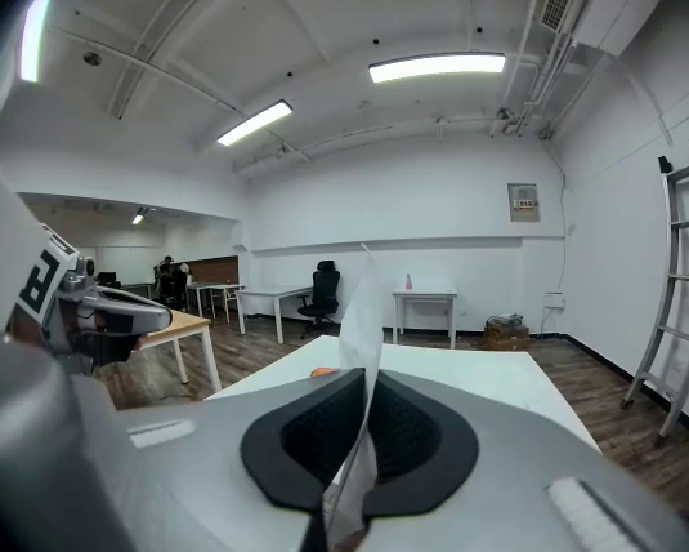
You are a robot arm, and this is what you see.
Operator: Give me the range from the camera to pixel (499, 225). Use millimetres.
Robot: Pixel (499, 225) sits about 1840 millimetres away.
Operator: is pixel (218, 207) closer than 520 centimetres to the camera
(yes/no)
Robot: yes
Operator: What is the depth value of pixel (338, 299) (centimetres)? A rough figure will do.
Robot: Roughly 296 centimetres from the viewpoint.
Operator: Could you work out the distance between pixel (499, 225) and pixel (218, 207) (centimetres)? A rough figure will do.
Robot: Estimated: 423 centimetres.
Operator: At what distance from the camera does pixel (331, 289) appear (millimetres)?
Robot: Looks like 2825 millimetres.
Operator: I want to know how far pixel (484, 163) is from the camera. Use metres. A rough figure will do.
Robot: That's 1.83 metres.
